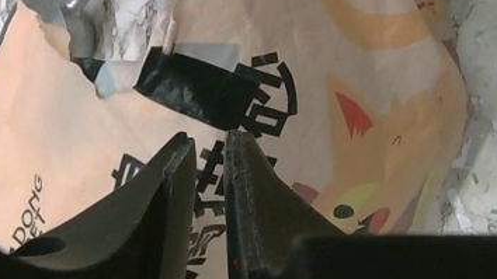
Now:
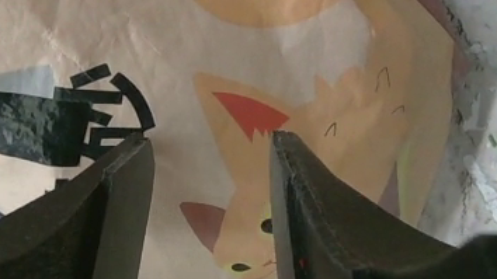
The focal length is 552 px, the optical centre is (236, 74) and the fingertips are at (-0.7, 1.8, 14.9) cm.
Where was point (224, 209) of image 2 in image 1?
[318, 192]
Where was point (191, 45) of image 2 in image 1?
[327, 51]
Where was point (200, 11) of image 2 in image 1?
[333, 26]
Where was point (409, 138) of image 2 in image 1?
[438, 159]
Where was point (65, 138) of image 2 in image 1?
[233, 107]
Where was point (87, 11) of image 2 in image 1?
[271, 7]
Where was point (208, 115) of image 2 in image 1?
[330, 111]
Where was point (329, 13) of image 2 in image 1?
[416, 46]
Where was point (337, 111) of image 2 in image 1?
[404, 126]
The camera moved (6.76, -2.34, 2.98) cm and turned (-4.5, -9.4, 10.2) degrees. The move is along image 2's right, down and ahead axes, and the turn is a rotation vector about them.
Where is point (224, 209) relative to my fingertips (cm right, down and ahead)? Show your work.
In image 1: (318, 192)
Lens distortion: small
Corrected for the turn = (318, 192) rotated by (4.5, 9.4, -10.2) degrees = (428, 126)
Disparity in x = 428 - 224 = 204 px
Pixels from centre = 428 - 236 = 192 px
Depth = (focal length * move right - pixels from centre * move ahead) / disparity = (552 * 6.76 - 192 * 2.98) / 204 = (3731.52 - 572.16) / 204 = 3159.36 / 204 = 15.5 cm
Right of the camera = (x - centre x) * depth / focal length = (224 - 236) * 15.5 / 552 = -0.3 cm
Down from the camera = (y - centre y) * depth / focal length = (209 - 74) * 15.5 / 552 = 3.8 cm
Offset = (right, down, depth) - fingertips = (-0.3, 3.8, 15.5) - (-0.7, 1.8, 14.9) = (0.4, 2.0, 0.6) cm
Between the fingers? maybe
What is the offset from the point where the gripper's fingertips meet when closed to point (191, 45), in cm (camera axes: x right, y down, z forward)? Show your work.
In image 1: (327, 51)
Lens distortion: small
Corrected for the turn = (327, 51) rotated by (4.5, 9.4, -10.2) degrees = (414, -19)
Disparity in x = 414 - 191 = 223 px
Pixels from centre = 414 - 236 = 178 px
Depth = (focal length * move right - pixels from centre * move ahead) / disparity = (552 * 6.76 - 178 * 2.98) / 223 = (3731.52 - 530.44) / 223 = 3201.08 / 223 = 14.4 cm
Right of the camera = (x - centre x) * depth / focal length = (191 - 236) * 14.4 / 552 = -1.2 cm
Down from the camera = (y - centre y) * depth / focal length = (45 - 74) * 14.4 / 552 = -0.8 cm
Offset = (right, down, depth) - fingertips = (-1.2, -0.8, 14.4) - (-0.7, 1.8, 14.9) = (-0.5, -2.6, -0.5) cm
Between the fingers? no
